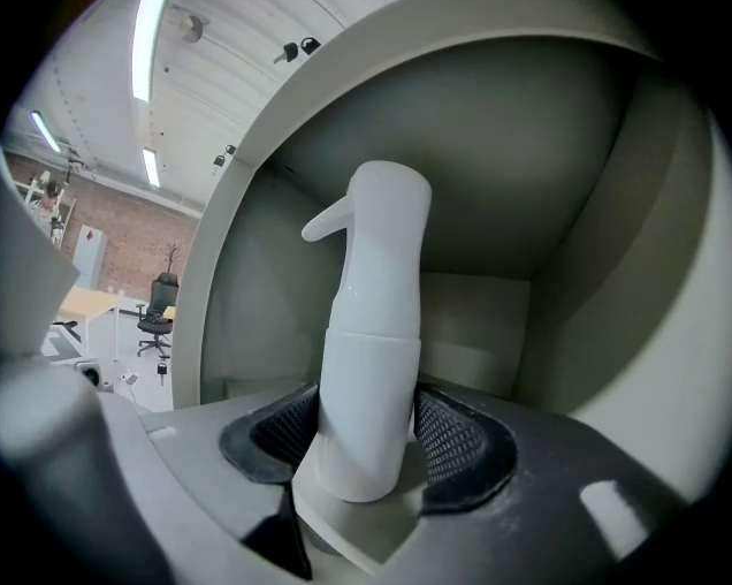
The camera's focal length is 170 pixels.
How far off is the surface at 221,236 from the surface at 398,319?
[a] 10.9 inches [b] 5.6 inches
b
How far off is the surface at 336,306 from the surface at 373,314, in inches?
0.8 inches
How far off is the surface at 391,437 from the white spray bottle at 368,333?
[a] 2.3 inches [b] 0.5 inches [c] 0.8 inches [d] 1.3 inches
a
How far off is the surface at 366,212 from the surface at 456,296?
[a] 13.0 inches [b] 7.9 inches
a
Which is nearer to the camera, would you say: the surface at 398,319 or the surface at 221,236?
[a] the surface at 398,319 [b] the surface at 221,236
a
How far does the camera sit from the surface at 366,212?
[a] 1.8 inches [b] 3.2 inches
b
